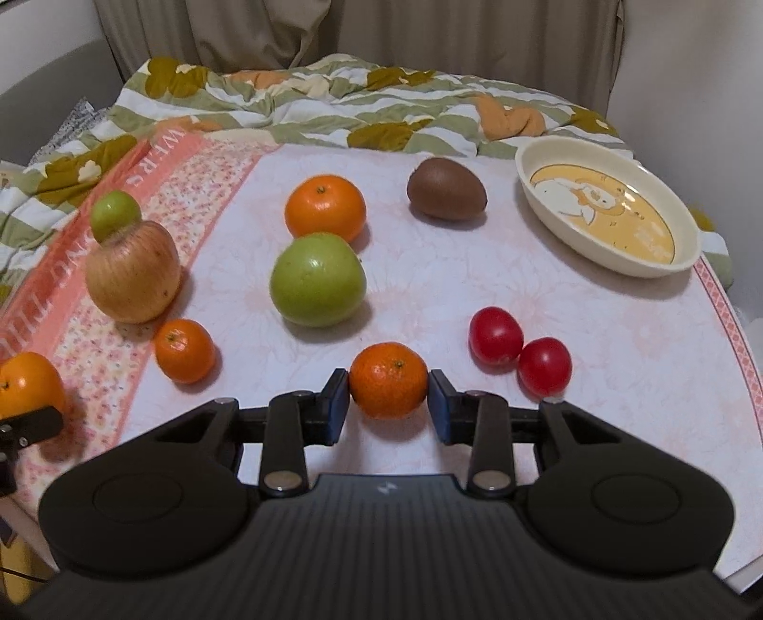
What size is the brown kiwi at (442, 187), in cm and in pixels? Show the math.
Physical span: about 6.4 cm
Edge pixels: (409, 177), (486, 202)
Span in the image = sqrt((486 - 409)^2 + (202 - 177)^2) = 81 px
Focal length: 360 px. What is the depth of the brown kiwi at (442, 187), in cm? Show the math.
Distance = focal length * physical span / span in the image = 360 * 6.4 / 81 = 28.4 cm
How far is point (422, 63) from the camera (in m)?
1.22
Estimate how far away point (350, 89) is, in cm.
96.0
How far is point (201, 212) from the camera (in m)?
0.29
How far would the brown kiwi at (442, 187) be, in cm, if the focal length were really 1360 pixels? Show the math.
Distance = focal length * physical span / span in the image = 1360 * 6.4 / 81 = 107.5 cm
